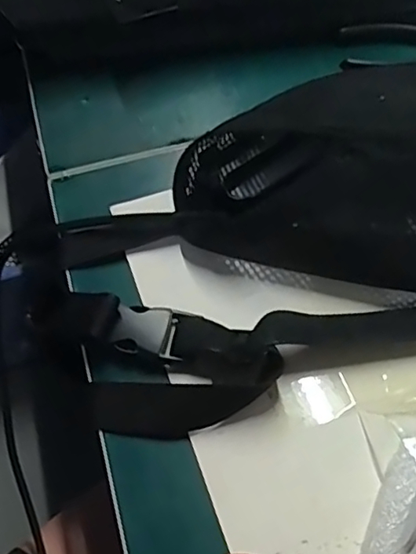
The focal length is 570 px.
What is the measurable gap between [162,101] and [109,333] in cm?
19.1

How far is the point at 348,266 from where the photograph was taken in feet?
1.029

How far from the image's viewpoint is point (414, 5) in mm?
432

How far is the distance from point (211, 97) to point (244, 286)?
0.529 ft

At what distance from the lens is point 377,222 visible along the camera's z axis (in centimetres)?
30.1

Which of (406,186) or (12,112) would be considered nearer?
(406,186)

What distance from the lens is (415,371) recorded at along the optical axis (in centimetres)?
28.7

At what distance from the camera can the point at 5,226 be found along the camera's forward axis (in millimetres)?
1150

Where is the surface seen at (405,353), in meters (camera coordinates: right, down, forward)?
(0.104, 0.041, 0.293)

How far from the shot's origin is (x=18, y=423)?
101.9 cm

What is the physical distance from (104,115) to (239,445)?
0.254 metres

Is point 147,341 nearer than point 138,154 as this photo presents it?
Yes

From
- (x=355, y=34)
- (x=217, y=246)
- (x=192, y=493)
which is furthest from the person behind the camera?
(x=355, y=34)

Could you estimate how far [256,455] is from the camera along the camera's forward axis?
0.274m

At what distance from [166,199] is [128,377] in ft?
0.416

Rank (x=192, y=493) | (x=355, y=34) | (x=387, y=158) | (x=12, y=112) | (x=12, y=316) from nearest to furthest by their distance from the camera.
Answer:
(x=192, y=493)
(x=387, y=158)
(x=355, y=34)
(x=12, y=316)
(x=12, y=112)

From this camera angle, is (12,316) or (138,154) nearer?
(138,154)

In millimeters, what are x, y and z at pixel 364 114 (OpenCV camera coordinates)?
(84, -86, 307)

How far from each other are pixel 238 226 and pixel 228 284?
36mm

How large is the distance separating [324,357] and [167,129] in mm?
201

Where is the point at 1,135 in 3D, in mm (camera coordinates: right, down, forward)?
(-420, -286, 1237)

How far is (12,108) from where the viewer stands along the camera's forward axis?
117.4cm

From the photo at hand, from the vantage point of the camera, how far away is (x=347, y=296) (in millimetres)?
318
